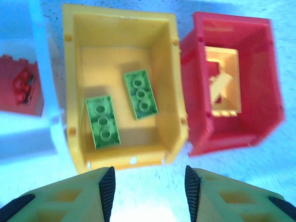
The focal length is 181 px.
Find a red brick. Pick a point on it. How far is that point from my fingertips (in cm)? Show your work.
Where the fingertips would meet: at (150, 177), depth ≈ 9.3 cm
Red brick: at (18, 90), depth ≈ 18.6 cm
Ahead = object depth − fingertip depth = 18.6 − 9.3 = 9.3 cm
Right of the fingertips ≈ -13.6 cm
Down from the fingertips ≈ -5.5 cm
Straight-line distance = √(ahead² + right² + down²) = √(9.3² + (-13.6)² + (-5.5)²) = 17.4 cm
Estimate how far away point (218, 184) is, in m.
0.070
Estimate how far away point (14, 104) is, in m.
0.187
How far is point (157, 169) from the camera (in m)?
0.264
